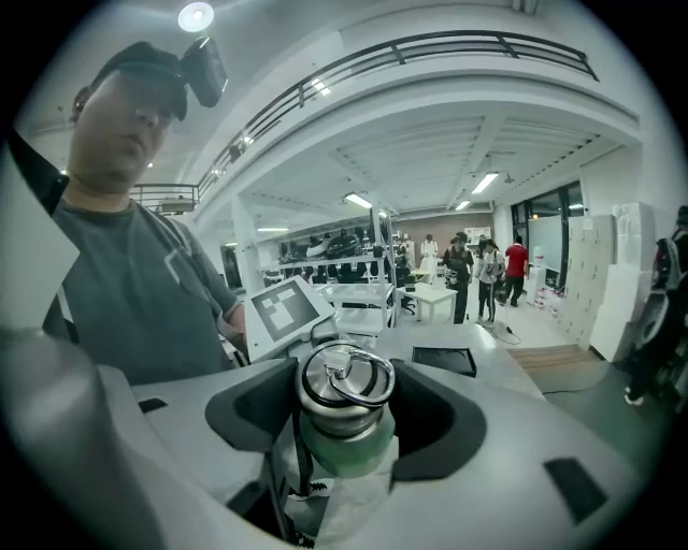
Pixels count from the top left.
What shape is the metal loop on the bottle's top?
A rounded ring
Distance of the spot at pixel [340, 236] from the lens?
6.1 ft
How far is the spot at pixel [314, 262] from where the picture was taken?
6.0 ft
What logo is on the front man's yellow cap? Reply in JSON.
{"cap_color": "black", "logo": null, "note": "The cap is dark, not yellow, and no logo can be made out."}
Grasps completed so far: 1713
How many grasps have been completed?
1713 grasps
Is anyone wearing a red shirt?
Yes, a person in the background is wearing a red shirt.
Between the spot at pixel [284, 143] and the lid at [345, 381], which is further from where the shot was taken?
the spot at pixel [284, 143]
